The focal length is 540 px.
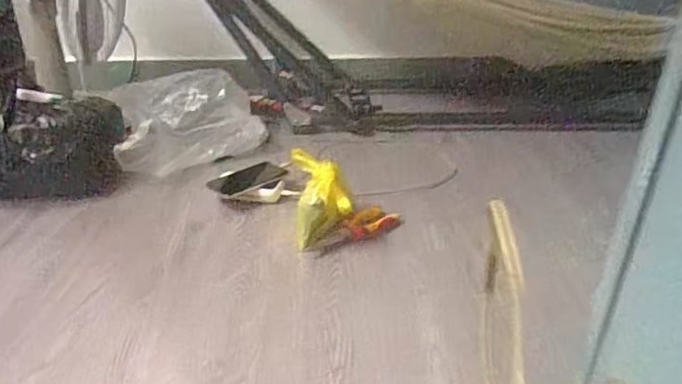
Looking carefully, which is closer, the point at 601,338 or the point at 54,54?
the point at 601,338

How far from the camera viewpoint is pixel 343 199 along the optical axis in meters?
0.885

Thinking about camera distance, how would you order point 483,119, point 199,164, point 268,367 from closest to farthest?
point 268,367 < point 199,164 < point 483,119

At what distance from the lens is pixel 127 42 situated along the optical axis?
1.655 metres

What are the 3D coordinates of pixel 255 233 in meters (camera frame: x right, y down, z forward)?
(-0.154, 0.075, 0.966)

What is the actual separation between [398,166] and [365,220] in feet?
1.402

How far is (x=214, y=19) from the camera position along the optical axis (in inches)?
58.41

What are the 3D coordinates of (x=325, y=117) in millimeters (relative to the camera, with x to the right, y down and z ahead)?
(-41, -189, 1391)

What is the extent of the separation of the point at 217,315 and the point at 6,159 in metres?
0.568

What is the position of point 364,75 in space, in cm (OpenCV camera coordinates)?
(6.5, -33.0, 156.0)

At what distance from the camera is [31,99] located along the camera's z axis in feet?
3.664

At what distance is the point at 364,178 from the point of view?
136.3cm

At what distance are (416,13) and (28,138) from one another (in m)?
0.964

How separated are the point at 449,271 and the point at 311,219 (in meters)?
0.236

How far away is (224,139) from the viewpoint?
1179 millimetres

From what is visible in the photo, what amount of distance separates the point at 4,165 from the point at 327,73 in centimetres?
86.6

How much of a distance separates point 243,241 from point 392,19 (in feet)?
2.702

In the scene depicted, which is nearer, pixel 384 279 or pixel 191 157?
pixel 384 279

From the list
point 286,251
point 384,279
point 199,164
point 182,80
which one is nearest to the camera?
point 384,279

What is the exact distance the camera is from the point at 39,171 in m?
1.003

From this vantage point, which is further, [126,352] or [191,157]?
[191,157]

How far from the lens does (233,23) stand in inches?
58.59

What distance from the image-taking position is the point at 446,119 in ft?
4.733
